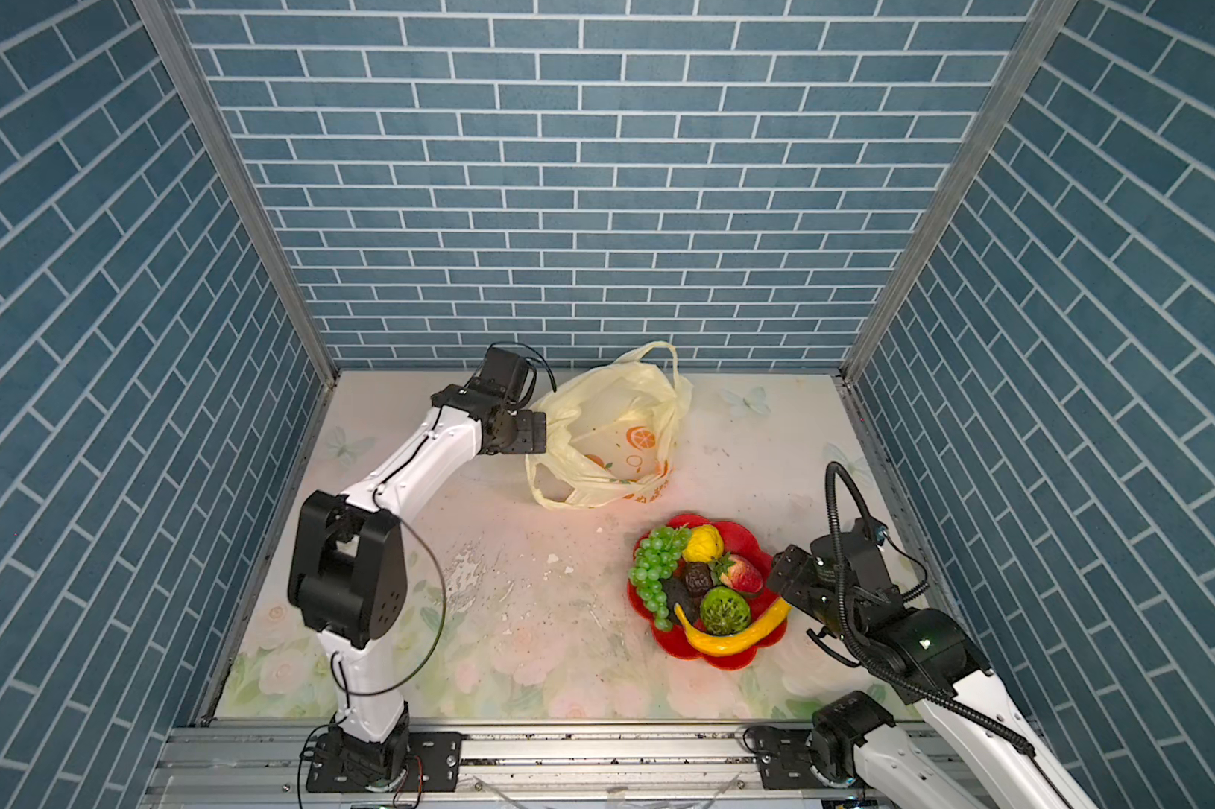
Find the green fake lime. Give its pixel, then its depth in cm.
(725, 610), 82.1 cm
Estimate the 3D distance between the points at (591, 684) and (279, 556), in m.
0.58
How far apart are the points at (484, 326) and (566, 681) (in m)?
0.72
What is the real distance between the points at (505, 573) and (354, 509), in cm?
46.5
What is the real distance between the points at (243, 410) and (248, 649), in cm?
39.0
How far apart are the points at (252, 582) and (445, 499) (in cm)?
36.1
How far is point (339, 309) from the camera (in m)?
1.14
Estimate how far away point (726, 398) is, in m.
1.20
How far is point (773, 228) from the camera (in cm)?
99.5
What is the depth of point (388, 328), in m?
1.18
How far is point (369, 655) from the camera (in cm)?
53.4
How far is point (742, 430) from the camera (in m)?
1.17
